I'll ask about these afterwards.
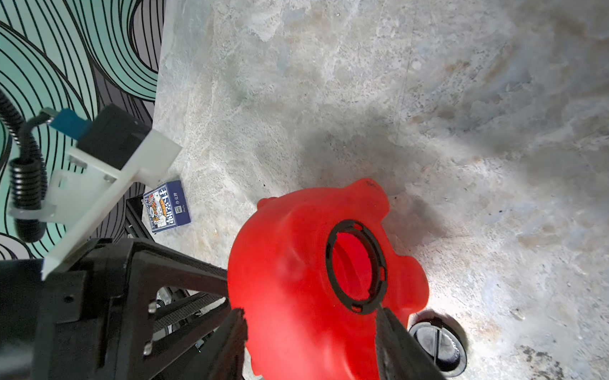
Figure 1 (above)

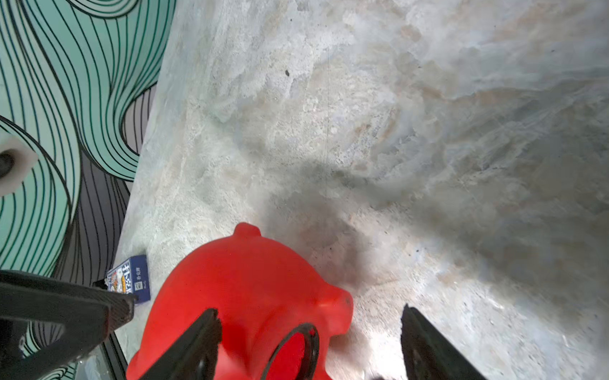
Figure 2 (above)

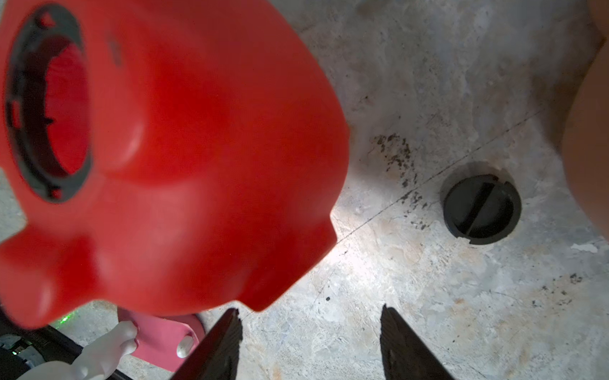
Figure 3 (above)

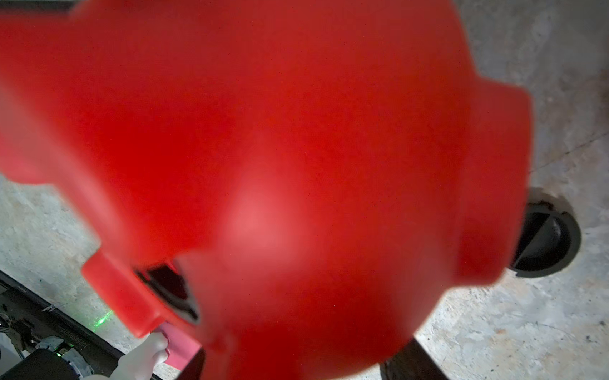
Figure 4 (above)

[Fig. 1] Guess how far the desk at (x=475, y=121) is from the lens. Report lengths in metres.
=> 0.138 meters.
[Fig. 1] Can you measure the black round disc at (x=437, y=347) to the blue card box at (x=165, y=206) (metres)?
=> 0.350 meters.
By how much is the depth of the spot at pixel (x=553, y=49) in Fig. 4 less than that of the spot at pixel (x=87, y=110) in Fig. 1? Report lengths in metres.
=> 0.276 meters.
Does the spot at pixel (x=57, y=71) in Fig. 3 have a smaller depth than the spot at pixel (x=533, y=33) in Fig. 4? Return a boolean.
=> True
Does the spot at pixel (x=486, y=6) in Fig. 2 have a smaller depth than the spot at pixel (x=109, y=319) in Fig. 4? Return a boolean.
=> True
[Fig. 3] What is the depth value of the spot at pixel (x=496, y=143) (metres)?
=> 0.122 meters.
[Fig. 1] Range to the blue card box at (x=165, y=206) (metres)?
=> 0.346 meters.
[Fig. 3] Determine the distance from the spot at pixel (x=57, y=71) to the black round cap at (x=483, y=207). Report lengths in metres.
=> 0.176 meters.
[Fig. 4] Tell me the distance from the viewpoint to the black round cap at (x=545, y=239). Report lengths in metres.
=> 0.114 meters.
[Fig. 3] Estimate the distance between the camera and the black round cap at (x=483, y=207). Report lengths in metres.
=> 0.127 meters.
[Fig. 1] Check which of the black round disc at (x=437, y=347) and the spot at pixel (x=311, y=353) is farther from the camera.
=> The black round disc at (x=437, y=347).
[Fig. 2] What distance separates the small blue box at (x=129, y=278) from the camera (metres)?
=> 0.323 meters.
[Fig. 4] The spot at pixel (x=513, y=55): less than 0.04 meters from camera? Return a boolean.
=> False
